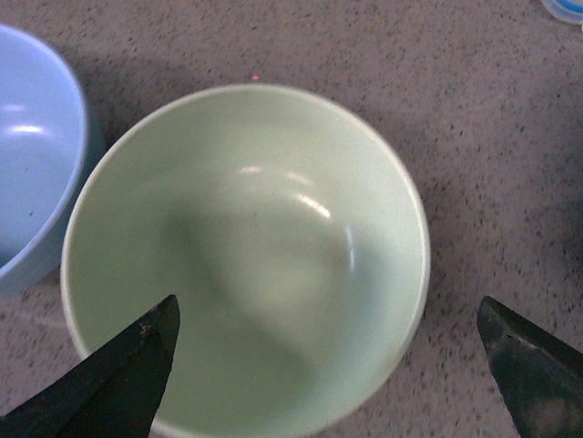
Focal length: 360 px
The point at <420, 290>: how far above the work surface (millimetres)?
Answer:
57 mm.
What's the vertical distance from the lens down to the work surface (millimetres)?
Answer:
183 mm.
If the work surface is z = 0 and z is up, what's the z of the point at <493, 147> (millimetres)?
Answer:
0 mm.
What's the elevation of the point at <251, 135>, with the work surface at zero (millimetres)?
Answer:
37 mm.
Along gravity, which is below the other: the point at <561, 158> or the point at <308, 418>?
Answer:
The point at <561, 158>.
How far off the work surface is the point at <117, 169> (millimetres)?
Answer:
55 mm.
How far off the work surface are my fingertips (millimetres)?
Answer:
80 mm.
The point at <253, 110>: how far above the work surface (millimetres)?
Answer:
50 mm.
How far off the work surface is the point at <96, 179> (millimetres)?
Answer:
58 mm.
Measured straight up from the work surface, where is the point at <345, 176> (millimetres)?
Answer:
34 mm.
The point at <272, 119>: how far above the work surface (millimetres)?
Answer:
45 mm.
